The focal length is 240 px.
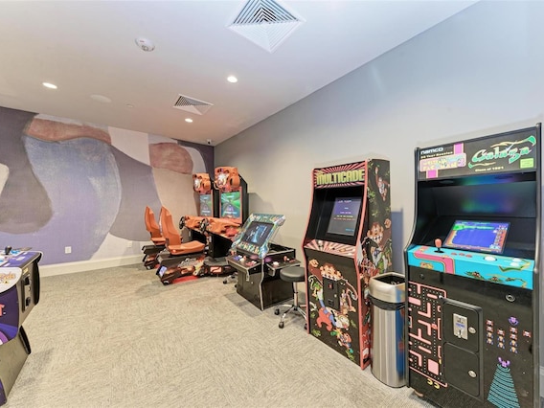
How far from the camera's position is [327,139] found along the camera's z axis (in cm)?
334

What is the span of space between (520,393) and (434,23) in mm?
2882

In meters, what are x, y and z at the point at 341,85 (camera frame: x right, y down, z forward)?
(0.93, -1.57, 3.11)

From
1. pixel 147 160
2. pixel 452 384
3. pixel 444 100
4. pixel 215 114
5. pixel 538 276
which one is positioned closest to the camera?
pixel 538 276

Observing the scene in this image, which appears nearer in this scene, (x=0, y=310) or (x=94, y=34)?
(x=0, y=310)

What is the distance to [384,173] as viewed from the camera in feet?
7.28

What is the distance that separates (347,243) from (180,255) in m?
3.30

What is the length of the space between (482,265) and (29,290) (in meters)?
3.42

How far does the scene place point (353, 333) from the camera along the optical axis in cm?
204

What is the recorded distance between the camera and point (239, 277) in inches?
144

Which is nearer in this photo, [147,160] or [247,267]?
[247,267]

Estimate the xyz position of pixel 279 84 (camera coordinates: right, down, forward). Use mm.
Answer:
(115, -1688, 3360)

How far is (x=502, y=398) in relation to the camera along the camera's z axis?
50.4 inches

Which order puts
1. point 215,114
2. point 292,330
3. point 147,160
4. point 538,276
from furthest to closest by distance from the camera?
1. point 147,160
2. point 215,114
3. point 292,330
4. point 538,276

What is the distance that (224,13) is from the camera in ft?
6.98

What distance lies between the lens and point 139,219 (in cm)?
578

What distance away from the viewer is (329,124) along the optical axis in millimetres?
3293

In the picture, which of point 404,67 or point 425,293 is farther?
point 404,67

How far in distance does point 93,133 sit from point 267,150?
3.75 m

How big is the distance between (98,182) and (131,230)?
4.05 ft

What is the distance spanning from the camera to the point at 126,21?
2256 mm

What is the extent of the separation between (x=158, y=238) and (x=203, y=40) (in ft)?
13.8

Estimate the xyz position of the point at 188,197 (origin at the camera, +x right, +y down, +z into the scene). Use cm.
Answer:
(-220, -16, 644)
